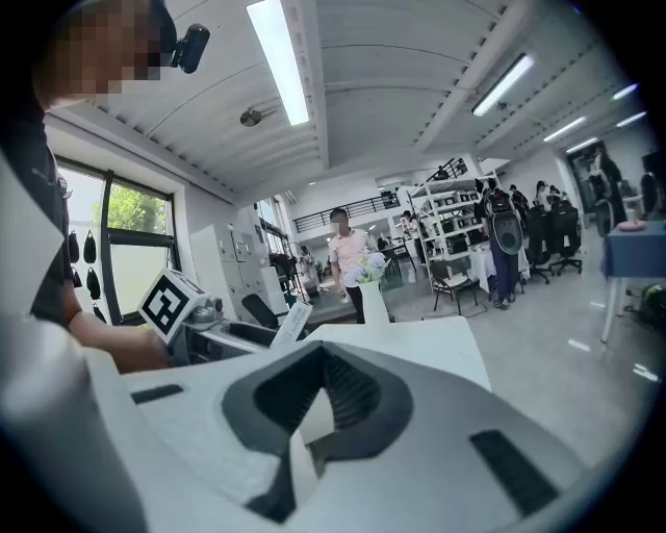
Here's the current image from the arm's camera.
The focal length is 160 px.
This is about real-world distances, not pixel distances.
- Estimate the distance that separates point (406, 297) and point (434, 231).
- 1.25m
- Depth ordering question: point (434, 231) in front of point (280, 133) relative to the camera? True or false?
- False
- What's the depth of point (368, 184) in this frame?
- 3.41m
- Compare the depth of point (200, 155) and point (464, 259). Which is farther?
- Point (464, 259)
